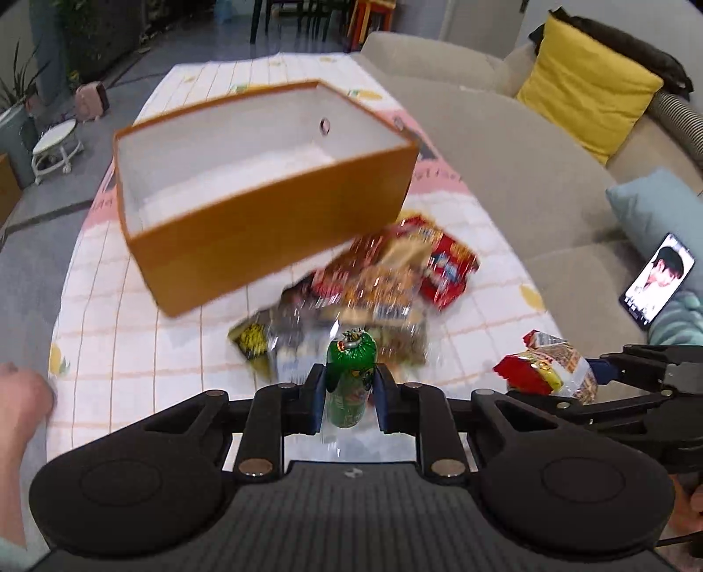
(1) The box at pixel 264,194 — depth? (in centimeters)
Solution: 24.6 centimeters
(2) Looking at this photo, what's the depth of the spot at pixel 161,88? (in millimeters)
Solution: 611 millimeters
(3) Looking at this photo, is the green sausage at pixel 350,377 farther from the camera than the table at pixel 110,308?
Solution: no
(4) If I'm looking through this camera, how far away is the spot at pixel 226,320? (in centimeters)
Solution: 29.8 centimeters
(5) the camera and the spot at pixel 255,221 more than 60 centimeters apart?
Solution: no
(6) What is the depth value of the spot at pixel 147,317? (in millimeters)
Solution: 284 millimeters
